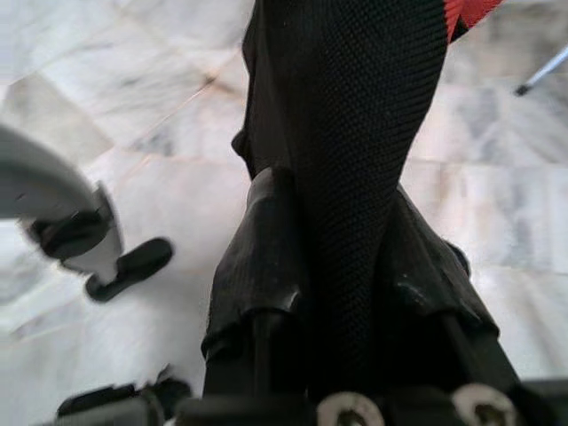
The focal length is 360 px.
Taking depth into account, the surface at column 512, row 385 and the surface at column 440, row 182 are 92.8 centimeters apart.
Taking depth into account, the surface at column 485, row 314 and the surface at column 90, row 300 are 78.8 centimeters apart.
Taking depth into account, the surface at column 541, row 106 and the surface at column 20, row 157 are 121.6 centimeters apart.
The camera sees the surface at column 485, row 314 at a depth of 7.0 centimeters.
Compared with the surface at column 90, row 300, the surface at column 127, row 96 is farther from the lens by 19.5 centimeters.
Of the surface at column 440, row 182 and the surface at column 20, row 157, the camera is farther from the surface at column 440, row 182.
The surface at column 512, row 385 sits 6.5 centimeters from the camera.
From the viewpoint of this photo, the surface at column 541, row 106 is 100.8 centimeters away.
